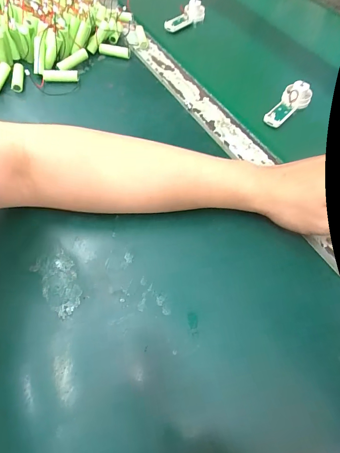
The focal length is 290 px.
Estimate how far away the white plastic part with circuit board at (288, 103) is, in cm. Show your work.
Edges: (307, 83), (272, 128)
True span ≈ 8.1 cm
Apparent span = √((307 − 272)² + (128 − 83)²) = 57 px
Distance from the camera = focal length × true span / apparent span = 290 × 8.1 / 57 = 41.2 cm
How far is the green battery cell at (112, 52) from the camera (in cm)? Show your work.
Edges: (98, 48), (130, 54)
True span ≈ 5.3 cm
Apparent span = √((130 − 98)² + (54 − 48)²) = 33 px
Distance from the camera = focal length × true span / apparent span = 290 × 5.3 / 33 = 46.6 cm
